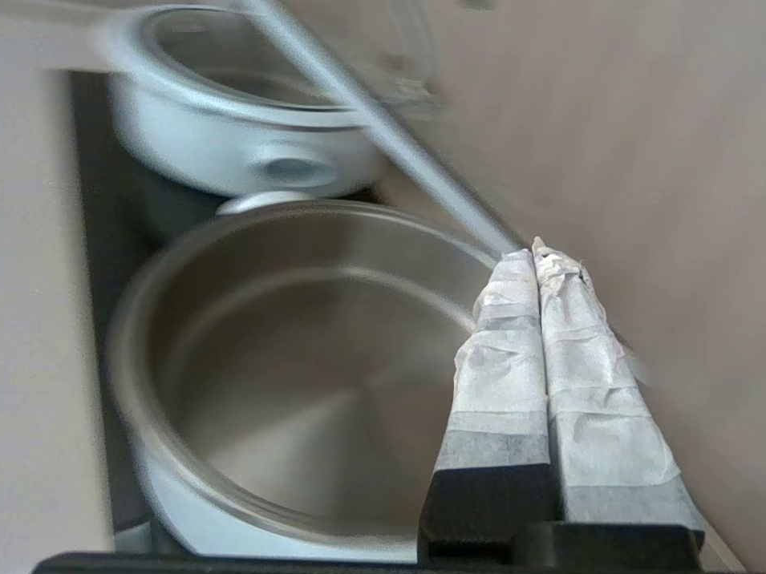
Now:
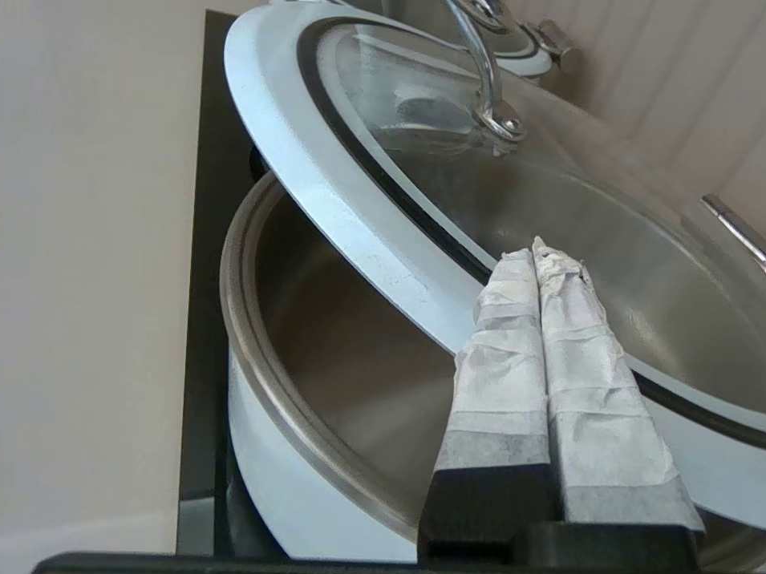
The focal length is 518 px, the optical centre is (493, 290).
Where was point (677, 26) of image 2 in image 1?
[487, 81]
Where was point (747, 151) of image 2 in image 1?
[545, 186]
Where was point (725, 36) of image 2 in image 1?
[519, 94]
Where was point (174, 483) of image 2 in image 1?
[104, 527]
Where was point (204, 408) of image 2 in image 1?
[119, 465]
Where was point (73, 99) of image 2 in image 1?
out of view
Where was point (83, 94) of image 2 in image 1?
out of view
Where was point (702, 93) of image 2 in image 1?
[510, 137]
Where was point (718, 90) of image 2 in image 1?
[520, 136]
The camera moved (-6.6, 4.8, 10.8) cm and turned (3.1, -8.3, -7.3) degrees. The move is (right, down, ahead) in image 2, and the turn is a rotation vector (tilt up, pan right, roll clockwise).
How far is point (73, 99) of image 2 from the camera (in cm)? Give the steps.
In image 1: out of view, so can't triangulate
Depth by eye ≈ 45.6 cm
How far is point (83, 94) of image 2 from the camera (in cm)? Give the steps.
In image 1: out of view, so can't triangulate
Depth by eye ≈ 46.5 cm
